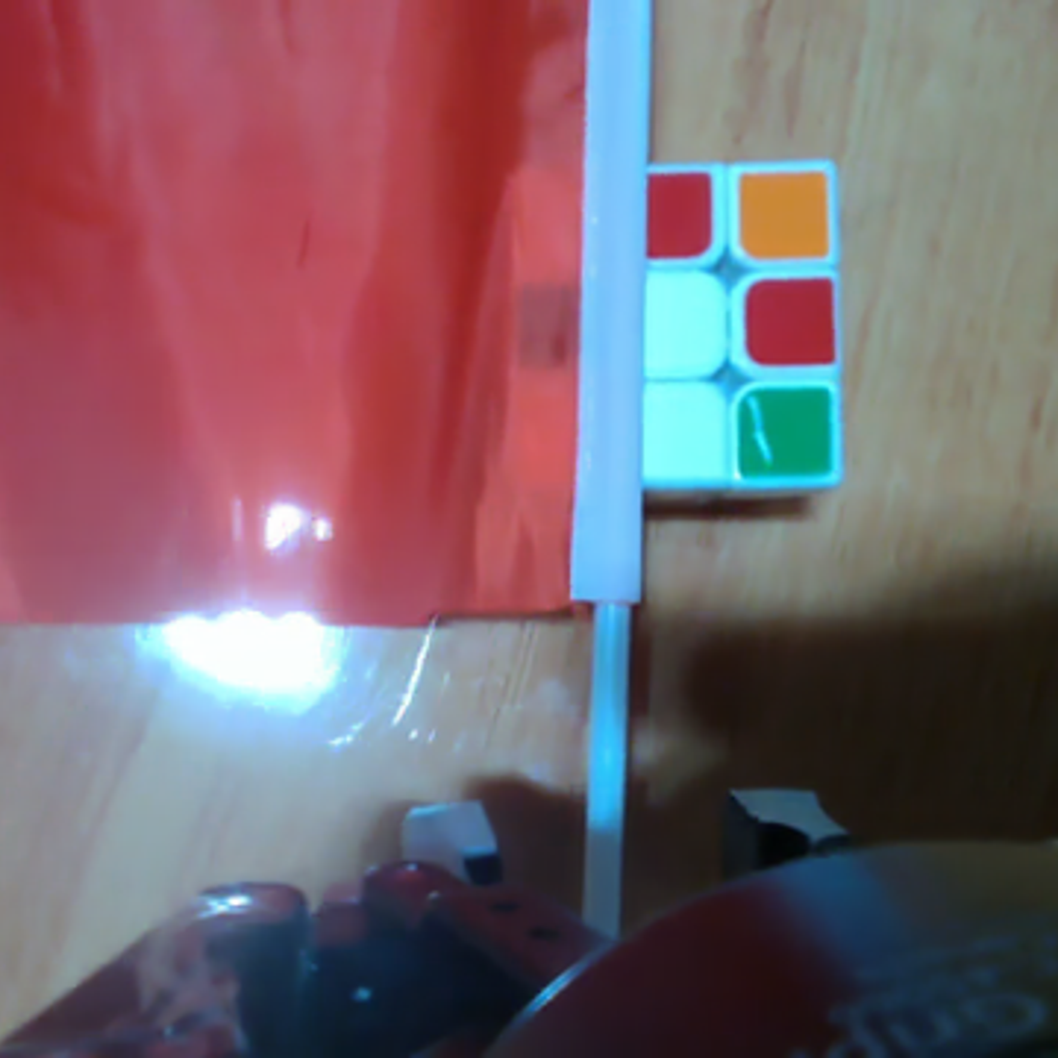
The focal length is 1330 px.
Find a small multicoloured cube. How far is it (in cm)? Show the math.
Location: (742, 218)
Edge pixels: (743, 166), (743, 492)
Apparent size = 492 - 166 = 326 px
Physical size: about 5.5 cm
Distance from the camera = focal length * physical size / apparent size = 1330 * 5.5 / 326 = 22.4 cm
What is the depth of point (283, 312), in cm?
27.7
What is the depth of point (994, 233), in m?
0.276
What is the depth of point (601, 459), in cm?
21.9
